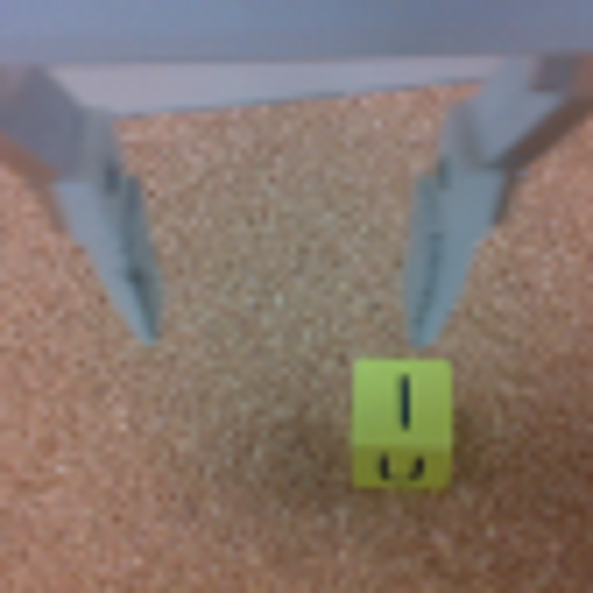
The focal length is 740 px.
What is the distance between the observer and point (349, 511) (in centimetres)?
26.8

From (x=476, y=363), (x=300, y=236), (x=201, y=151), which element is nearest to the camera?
(x=476, y=363)

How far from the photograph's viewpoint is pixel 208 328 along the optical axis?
319 mm

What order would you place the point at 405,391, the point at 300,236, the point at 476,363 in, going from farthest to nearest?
the point at 300,236
the point at 476,363
the point at 405,391

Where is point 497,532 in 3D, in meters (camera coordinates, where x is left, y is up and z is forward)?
(-0.067, -0.082, 0.260)

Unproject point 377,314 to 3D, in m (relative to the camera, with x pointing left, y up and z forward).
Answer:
(-0.032, -0.007, 0.318)

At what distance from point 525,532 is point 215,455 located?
0.378 feet

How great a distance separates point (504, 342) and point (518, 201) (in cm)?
8.0

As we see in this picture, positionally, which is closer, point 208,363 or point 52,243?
point 208,363

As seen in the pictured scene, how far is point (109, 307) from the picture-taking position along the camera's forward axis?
328 mm

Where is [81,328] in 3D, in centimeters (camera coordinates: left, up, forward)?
(9.6, -1.3, 32.2)

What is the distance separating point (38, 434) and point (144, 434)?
0.042 m

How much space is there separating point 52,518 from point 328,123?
231mm

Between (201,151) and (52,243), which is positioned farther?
(201,151)

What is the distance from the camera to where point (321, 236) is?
1.132 ft

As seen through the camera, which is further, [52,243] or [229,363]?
[52,243]

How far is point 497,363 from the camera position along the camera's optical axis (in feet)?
0.987

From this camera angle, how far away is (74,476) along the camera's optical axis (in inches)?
11.08

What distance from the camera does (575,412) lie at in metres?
0.286

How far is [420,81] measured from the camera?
36.1 centimetres

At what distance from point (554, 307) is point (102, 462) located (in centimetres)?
19.4

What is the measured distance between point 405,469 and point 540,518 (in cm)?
5.2

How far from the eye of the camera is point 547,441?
0.280 m
